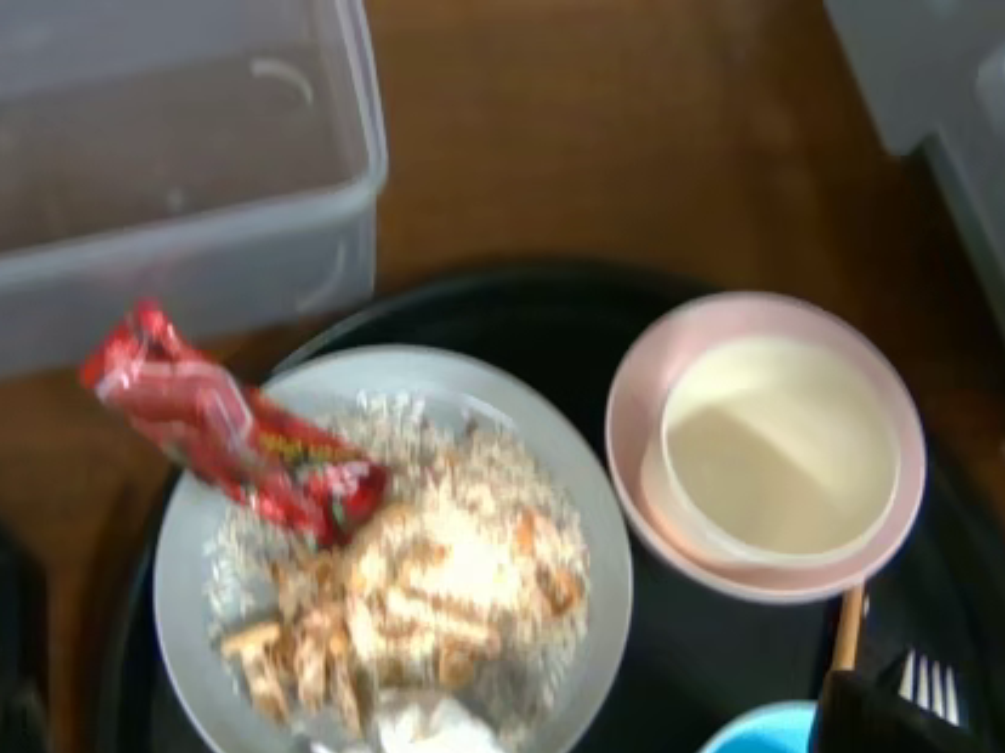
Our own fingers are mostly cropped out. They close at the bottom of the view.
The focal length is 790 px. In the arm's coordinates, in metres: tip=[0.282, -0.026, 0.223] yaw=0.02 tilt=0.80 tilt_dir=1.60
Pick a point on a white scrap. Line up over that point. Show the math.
White scrap: at (413, 751)
Going straight down, the gripper lands at: (438, 723)
Error right in the picture ≈ -0.009 m
Error up in the picture ≈ -0.011 m
Picture right, in the arm's axes = (cos(yaw), sin(yaw)) = (cos(0.02), sin(0.02)) = (1.000, 0.020)
Picture up, in the arm's axes = (-sin(yaw), cos(yaw)) = (-0.020, 1.000)
Move = error right × picture right + error up × picture up = -0.009 × (1.000, 0.020) + (-0.011) × (-0.020, 1.000) = (-0.009, -0.011) m
Target = tip + move = (0.282, -0.026) + (-0.009, -0.011) = (0.273, -0.037) m
Length of the move = √((-0.009)² + (-0.011)²) = 0.014 m
Lined up before the move (within 0.02 m)? 0.014 < 0.02, so yes
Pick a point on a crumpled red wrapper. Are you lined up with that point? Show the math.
Crumpled red wrapper: at (229, 438)
Going straight down, the gripper lands at: (438, 723)
Error right in the picture ≈ -0.062 m
Error up in the picture ≈ 0.078 m
Picture right, in the arm's axes = (cos(yaw), sin(yaw)) = (cos(0.02), sin(0.02)) = (1.000, 0.020)
Picture up, in the arm's axes = (-sin(yaw), cos(yaw)) = (-0.020, 1.000)
Move = error right × picture right + error up × picture up = -0.062 × (1.000, 0.020) + 0.078 × (-0.020, 1.000) = (-0.064, 0.077) m
Target = tip + move = (0.282, -0.026) + (-0.064, 0.077) = (0.218, 0.051) m
Length of the move = √((-0.064)² + 0.077²) = 0.100 m
Lined up (within 0.02 m)? 0.100 ≥ 0.02, so no
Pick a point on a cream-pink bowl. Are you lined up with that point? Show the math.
Cream-pink bowl: at (634, 462)
Going straight down, the gripper lands at: (438, 723)
Error right in the picture ≈ 0.074 m
Error up in the picture ≈ 0.094 m
Picture right, in the arm's axes = (cos(yaw), sin(yaw)) = (cos(0.02), sin(0.02)) = (1.000, 0.020)
Picture up, in the arm's axes = (-sin(yaw), cos(yaw)) = (-0.020, 1.000)
Move = error right × picture right + error up × picture up = 0.074 × (1.000, 0.020) + 0.094 × (-0.020, 1.000) = (0.072, 0.095) m
Target = tip + move = (0.282, -0.026) + (0.072, 0.095) = (0.354, 0.069) m
Length of the move = √(0.072² + 0.095²) = 0.119 m
Lined up (within 0.02 m)? 0.119 ≥ 0.02, so no
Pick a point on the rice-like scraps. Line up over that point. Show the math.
Rice-like scraps: at (460, 572)
Going straight down, the gripper lands at: (438, 723)
Error right in the picture ≈ 0.008 m
Error up in the picture ≈ 0.056 m
Picture right, in the arm's axes = (cos(yaw), sin(yaw)) = (cos(0.02), sin(0.02)) = (1.000, 0.020)
Picture up, in the arm's axes = (-sin(yaw), cos(yaw)) = (-0.020, 1.000)
Move = error right × picture right + error up × picture up = 0.008 × (1.000, 0.020) + 0.056 × (-0.020, 1.000) = (0.007, 0.056) m
Target = tip + move = (0.282, -0.026) + (0.007, 0.056) = (0.289, 0.030) m
Length of the move = √(0.007² + 0.056²) = 0.056 m
Lined up before the move (within 0.02 m)? 0.056 ≥ 0.02, so no
